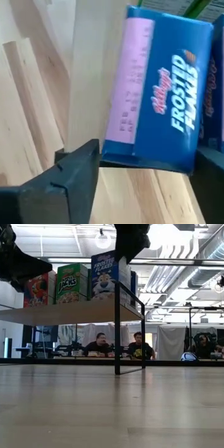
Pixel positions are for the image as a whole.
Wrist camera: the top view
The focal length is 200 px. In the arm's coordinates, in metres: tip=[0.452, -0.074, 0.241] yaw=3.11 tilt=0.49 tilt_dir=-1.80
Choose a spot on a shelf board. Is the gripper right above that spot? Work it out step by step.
Shelf board: at (89, 81)
Going straight down, the gripper lands at: (145, 147)
Offset right in the image: about -0.038 m
Offset up in the image: about 0.063 m
Image right, in the arm's axes = (cos(yaw), sin(yaw)) = (cos(3.11), sin(3.11)) = (-1.000, 0.032)
Image up, in the arm's axes = (-sin(yaw), cos(yaw)) = (-0.032, -1.000)
Move = offset right * image right + offset up * image up = -0.038 * (-1.000, 0.032) + 0.063 * (-0.032, -1.000) = (0.036, -0.064) m
Target = tip + move = (0.452, -0.074) + (0.036, -0.064) = (0.488, -0.138) m
Length of the move = sqrt(0.036^2 + (-0.064)^2) = 0.073 m
Lined up (within 0.02 m)? 0.073 >= 0.02, so no
